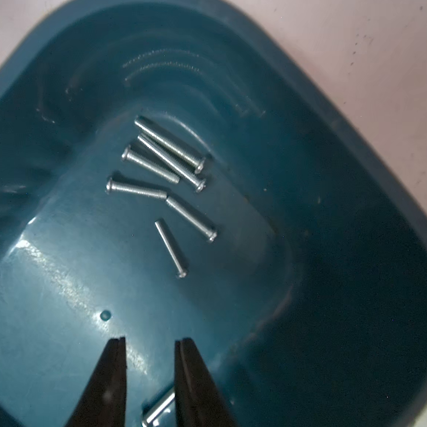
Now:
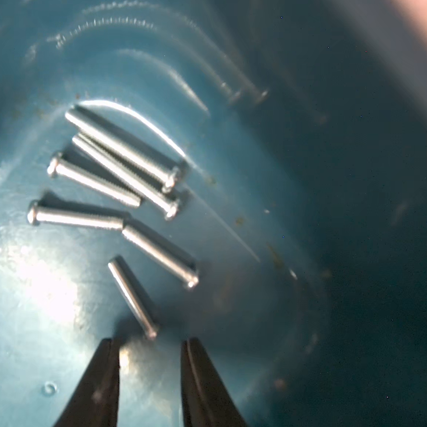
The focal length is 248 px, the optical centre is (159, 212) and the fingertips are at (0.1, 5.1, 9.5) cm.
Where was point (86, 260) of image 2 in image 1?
[140, 219]
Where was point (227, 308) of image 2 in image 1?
[235, 258]
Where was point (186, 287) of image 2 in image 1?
[207, 241]
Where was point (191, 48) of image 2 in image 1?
[217, 82]
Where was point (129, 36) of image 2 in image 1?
[177, 73]
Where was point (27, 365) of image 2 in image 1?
[93, 294]
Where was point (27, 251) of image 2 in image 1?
[101, 211]
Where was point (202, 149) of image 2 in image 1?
[223, 146]
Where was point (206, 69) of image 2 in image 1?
[226, 95]
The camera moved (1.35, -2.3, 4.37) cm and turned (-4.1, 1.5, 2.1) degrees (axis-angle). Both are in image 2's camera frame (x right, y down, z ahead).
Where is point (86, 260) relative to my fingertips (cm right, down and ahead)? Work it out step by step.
Same point in image 1: (140, 219)
Lens distortion: small
Corrected for the turn = (140, 219) rotated by (4.1, -1.5, -2.1) degrees = (133, 202)
Shift in y = 202 - 260 = -58 px
Pixels from centre = 202 - 212 = -10 px
Depth = (focal length * move down - pixels from centre * move ahead) / shift = (248 * (-2.3) - (-10) * 4.37) / (-58) = (-570.4 - (-43.7)) / (-58) = -526.7 / (-58) = 9.1 cm
Right of the camera: about -2.7 cm
Down from the camera: about 1.6 cm
Offset = (right, down, depth) - fingertips = (-2.7, 1.6, 9.1) - (0.1, 5.1, 9.5) = (-2.8, -3.5, -0.4) cm
Between the fingers? no
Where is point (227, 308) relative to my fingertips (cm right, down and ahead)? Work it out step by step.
Same point in image 1: (235, 258)
Lens distortion: small
Corrected for the turn = (235, 258) rotated by (4.1, -1.5, -2.1) degrees = (228, 237)
Shift in y = 237 - 308 = -71 px
Pixels from centre = 237 - 212 = 25 px
Depth = (focal length * move down - pixels from centre * move ahead) / shift = (248 * (-2.3) - 25 * 4.37) / (-71) = (-570.4 - 109.25) / (-71) = -679.65 / (-71) = 9.6 cm
Right of the camera: about 2.6 cm
Down from the camera: about 3.4 cm
Offset = (right, down, depth) - fingertips = (2.6, 3.4, 9.6) - (0.1, 5.1, 9.5) = (2.5, -1.7, 0.1) cm
Between the fingers? maybe
